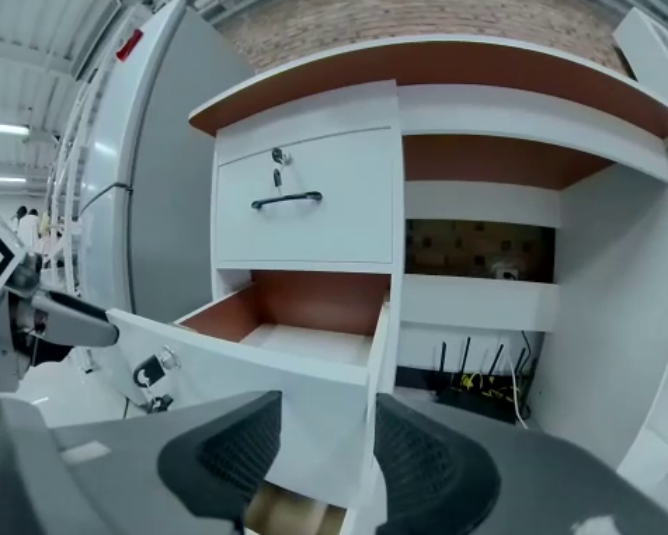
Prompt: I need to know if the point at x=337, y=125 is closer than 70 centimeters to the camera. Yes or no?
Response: yes

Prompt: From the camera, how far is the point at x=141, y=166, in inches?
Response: Close to 17.7 inches.

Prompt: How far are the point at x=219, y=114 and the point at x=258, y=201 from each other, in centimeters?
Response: That's roughly 18.8 centimeters.

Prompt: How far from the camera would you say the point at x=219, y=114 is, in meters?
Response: Somewhere near 0.298 meters.

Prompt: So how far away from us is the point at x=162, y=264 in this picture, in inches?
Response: 21.3 inches, roughly.

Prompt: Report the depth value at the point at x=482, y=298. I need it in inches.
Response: That's 22.0 inches.

